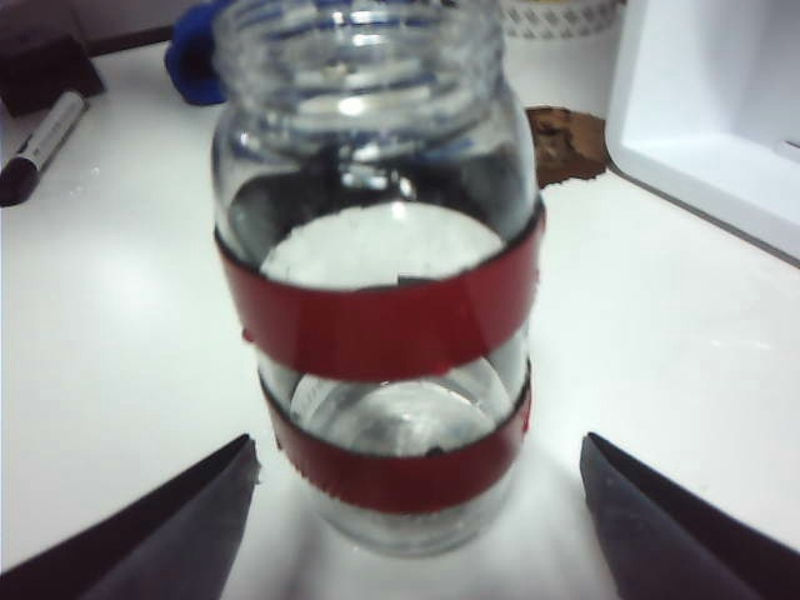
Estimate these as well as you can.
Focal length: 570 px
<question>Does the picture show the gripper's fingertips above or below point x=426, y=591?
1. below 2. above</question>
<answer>2.</answer>
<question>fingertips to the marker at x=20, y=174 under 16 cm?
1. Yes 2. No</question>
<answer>2.</answer>
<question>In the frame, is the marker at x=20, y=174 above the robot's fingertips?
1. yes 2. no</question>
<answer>1.</answer>
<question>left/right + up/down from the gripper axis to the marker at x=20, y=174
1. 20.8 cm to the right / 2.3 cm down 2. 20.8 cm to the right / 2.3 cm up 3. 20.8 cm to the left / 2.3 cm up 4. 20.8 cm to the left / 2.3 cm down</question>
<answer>4.</answer>
